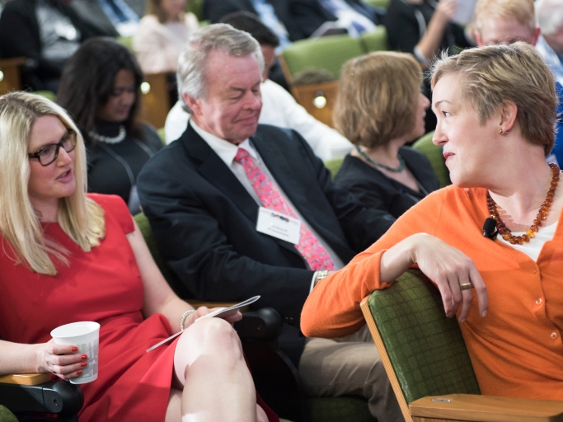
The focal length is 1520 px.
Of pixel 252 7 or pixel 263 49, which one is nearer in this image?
pixel 263 49

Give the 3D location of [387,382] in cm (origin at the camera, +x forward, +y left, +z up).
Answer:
(433, -30, -49)

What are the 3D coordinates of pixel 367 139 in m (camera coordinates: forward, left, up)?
(6.11, -0.34, 0.29)

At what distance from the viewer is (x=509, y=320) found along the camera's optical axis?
3.49m

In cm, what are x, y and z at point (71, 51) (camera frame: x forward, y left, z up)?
(1149, 159, 121)

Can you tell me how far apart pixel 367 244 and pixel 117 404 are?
1903mm

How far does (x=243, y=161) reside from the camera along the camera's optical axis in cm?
555

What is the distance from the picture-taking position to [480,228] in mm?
3666

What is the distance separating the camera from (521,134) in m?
3.60

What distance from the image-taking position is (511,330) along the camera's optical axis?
11.5ft

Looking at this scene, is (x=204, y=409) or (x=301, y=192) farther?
(x=301, y=192)

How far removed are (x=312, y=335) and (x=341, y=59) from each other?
791 centimetres

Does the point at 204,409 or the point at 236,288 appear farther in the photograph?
the point at 236,288

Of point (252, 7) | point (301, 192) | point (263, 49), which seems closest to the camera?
point (301, 192)

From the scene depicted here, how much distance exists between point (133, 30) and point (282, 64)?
2.78 metres

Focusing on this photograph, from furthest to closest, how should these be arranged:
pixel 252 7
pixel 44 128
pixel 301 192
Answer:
pixel 252 7 → pixel 301 192 → pixel 44 128

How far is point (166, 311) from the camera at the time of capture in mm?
4772

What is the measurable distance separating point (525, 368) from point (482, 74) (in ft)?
2.26

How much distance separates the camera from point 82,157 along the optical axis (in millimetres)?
4689

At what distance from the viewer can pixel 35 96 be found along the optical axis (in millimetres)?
4559

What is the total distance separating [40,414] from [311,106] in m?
6.25

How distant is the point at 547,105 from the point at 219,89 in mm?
2112

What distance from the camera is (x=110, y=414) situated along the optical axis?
13.1 feet
